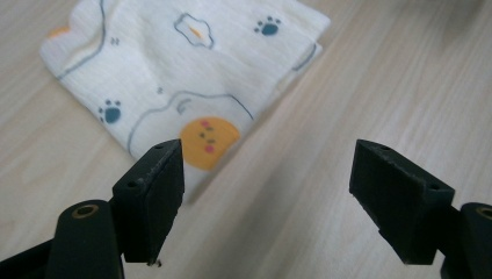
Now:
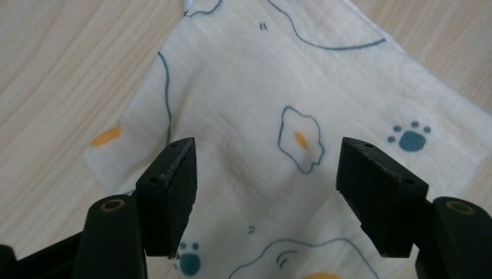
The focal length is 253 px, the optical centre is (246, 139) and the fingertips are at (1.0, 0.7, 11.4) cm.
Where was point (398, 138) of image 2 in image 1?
[260, 29]
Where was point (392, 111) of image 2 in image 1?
[256, 12]
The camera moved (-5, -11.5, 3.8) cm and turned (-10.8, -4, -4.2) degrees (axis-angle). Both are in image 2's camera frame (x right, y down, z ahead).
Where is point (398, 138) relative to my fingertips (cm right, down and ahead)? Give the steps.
Same point in image 1: (260, 29)
Lens distortion: small
Corrected for the turn = (260, 29) rotated by (10.8, 4, 4.2) degrees = (291, -33)
Shift in y = -33 - 138 = -171 px
Pixels from centre = -33 - 139 = -172 px
Depth = (focal length * move down - pixels from centre * move ahead) / shift = (253 * (-11.5) - (-172) * 3.8) / (-171) = (-2909.5 - (-653.6)) / (-171) = -2255.9 / (-171) = 13.2 cm
Right of the camera = (x - centre x) * depth / focal length = (398 - 246) * 13.2 / 253 = 7.9 cm
Down from the camera = (y - centre y) * depth / focal length = (138 - 139) * 13.2 / 253 = -0.1 cm
From the fingertips = (right, down, depth) - fingertips = (7.9, -0.1, 13.2) - (1.0, 0.7, 11.4) = (6.9, -0.8, 1.8) cm
If I closed now, would that point be between the fingertips? no
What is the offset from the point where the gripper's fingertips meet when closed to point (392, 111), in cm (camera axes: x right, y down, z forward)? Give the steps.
Same point in image 1: (256, 12)
Lens distortion: small
Corrected for the turn = (256, 12) rotated by (10.8, 4, 4.2) degrees = (289, -54)
Shift in y = -54 - 111 = -165 px
Pixels from centre = -54 - 139 = -193 px
Depth = (focal length * move down - pixels from centre * move ahead) / shift = (253 * (-11.5) - (-193) * 3.8) / (-165) = (-2909.5 - (-733.4)) / (-165) = -2176.1 / (-165) = 13.2 cm
Right of the camera = (x - centre x) * depth / focal length = (392 - 246) * 13.2 / 253 = 7.6 cm
Down from the camera = (y - centre y) * depth / focal length = (111 - 139) * 13.2 / 253 = -1.5 cm
From the fingertips = (right, down, depth) - fingertips = (7.6, -1.5, 13.2) - (1.0, 0.7, 11.4) = (6.6, -2.2, 1.8) cm
If I closed now, would that point be between the fingertips? no
